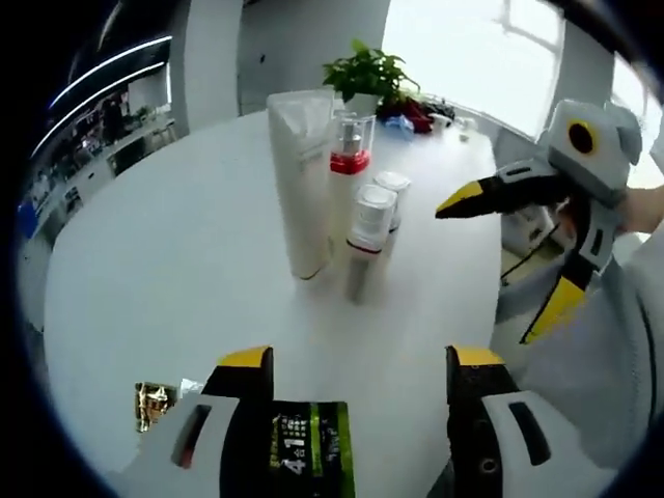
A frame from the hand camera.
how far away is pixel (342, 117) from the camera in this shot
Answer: about 14.6 cm
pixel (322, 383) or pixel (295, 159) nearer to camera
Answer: pixel (295, 159)
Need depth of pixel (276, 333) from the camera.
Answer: about 19.0 cm
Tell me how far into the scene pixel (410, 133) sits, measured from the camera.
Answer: about 66.3 cm
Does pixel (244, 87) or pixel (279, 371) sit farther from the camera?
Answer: pixel (244, 87)
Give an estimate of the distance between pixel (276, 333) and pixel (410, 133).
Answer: about 73.8 cm
